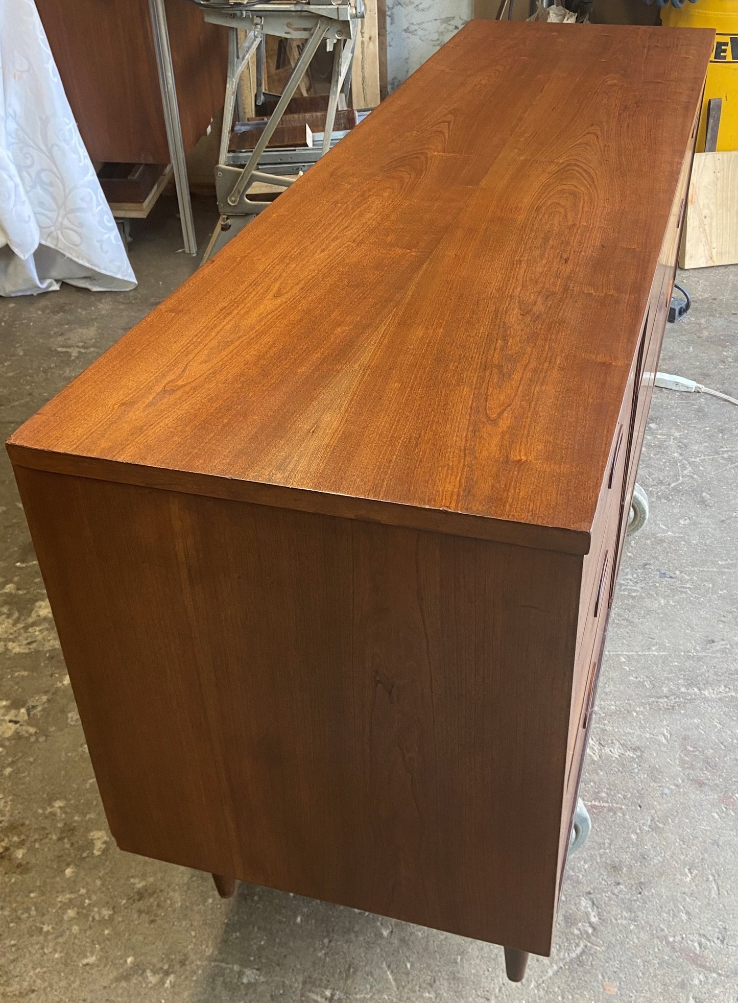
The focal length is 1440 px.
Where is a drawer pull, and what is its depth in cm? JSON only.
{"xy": [615, 457], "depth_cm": 150.9}
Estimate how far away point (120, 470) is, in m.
1.39
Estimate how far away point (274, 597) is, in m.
1.43
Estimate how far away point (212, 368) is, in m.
1.54
